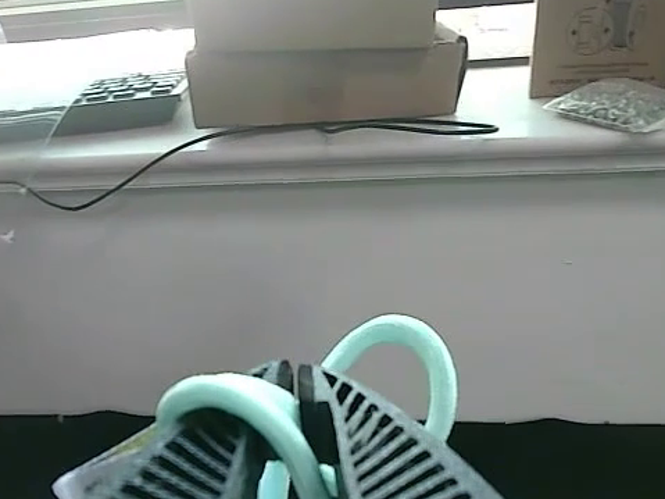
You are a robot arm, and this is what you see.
Q1. Give the 3D distance separating the surface at (460, 164) and the surface at (32, 188).
A1. 0.266 meters

Q2. which is deeper the surface at (460, 164) or the surface at (439, 489)
A2. the surface at (460, 164)

Q3. What's the z-distance of the surface at (633, 136) from the camera?
A3. 0.340 meters

